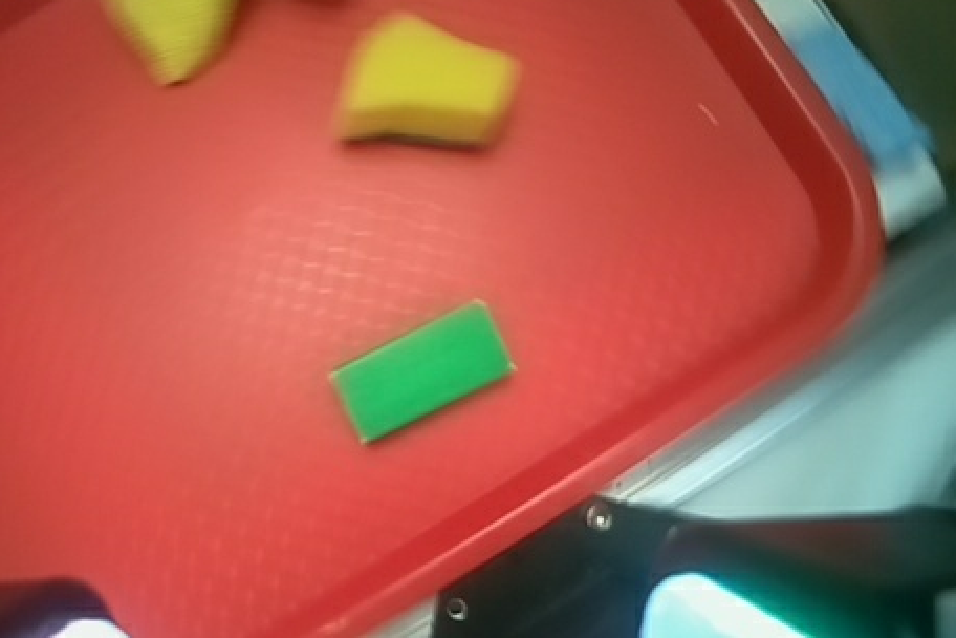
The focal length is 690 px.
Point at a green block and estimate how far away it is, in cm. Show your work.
Position in the image: (455, 355)
Endpoints: (346, 409), (498, 334)
Size in pixels = sqrt((498 - 346)**2 + (409 - 334)**2) = 169 px
Actual size ~ 6.2 cm
Distance = focal length * actual size / size in pixels = 690 * 6.2 / 169 = 25.3 cm
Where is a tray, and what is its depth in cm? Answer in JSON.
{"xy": [68, 288], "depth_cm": 27.0}
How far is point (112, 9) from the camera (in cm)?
27.8
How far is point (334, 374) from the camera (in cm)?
25.2
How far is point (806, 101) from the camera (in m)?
0.255
